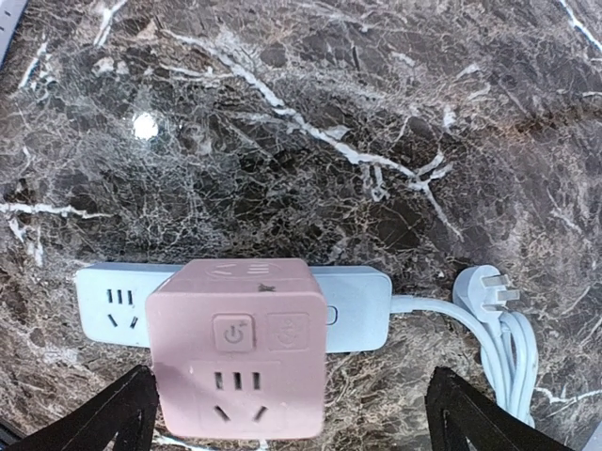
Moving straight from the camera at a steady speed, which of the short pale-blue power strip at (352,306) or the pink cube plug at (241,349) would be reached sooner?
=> The pink cube plug.
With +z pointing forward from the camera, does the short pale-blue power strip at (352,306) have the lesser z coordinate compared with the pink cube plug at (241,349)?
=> No.
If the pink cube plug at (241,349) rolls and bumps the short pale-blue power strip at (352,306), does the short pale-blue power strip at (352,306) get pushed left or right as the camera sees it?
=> Right.
